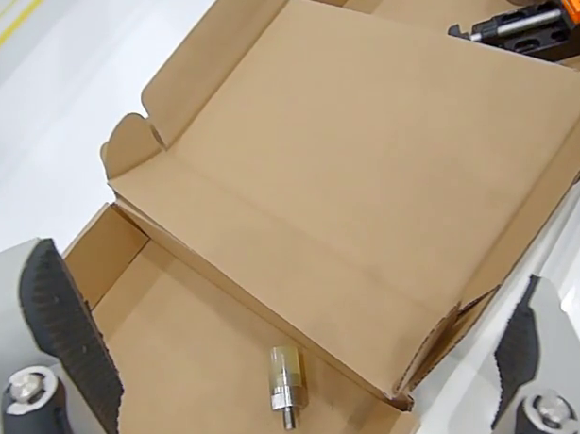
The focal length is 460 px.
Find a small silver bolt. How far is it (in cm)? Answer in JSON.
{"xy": [285, 384], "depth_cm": 33.5}
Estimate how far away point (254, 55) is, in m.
0.44
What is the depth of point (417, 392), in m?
0.32
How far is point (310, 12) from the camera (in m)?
0.44
